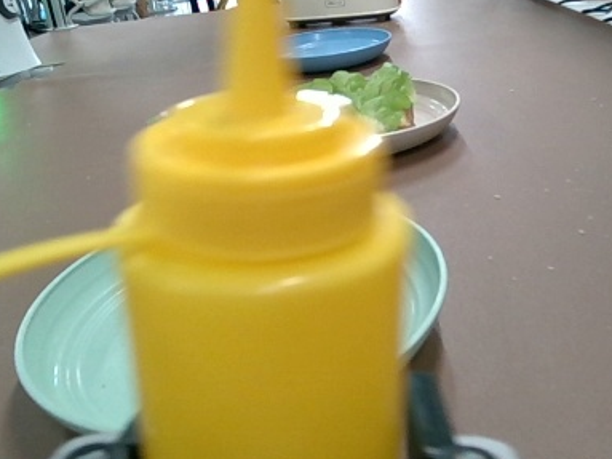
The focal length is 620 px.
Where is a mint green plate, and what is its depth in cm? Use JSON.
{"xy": [72, 351], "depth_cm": 28.0}
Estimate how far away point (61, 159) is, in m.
0.590
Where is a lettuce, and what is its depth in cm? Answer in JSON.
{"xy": [384, 95], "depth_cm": 54.6}
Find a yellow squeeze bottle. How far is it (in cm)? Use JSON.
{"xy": [264, 274], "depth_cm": 9.0}
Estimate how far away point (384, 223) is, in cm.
10.2
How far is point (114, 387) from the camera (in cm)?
25.8
